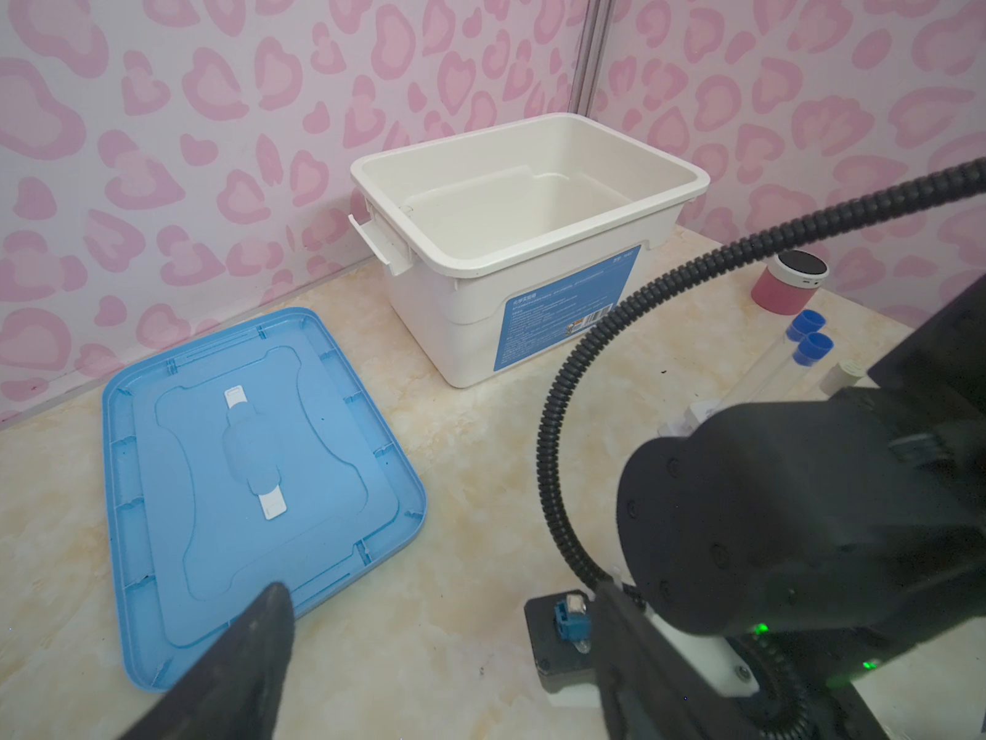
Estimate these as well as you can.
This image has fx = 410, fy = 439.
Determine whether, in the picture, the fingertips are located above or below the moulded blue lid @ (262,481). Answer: Below
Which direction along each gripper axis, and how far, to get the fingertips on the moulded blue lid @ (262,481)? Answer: Left: 16.2 cm, down: 17.7 cm, forward: 24.6 cm
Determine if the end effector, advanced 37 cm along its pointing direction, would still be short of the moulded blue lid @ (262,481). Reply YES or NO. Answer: NO
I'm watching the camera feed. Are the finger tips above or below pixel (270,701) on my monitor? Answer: Above
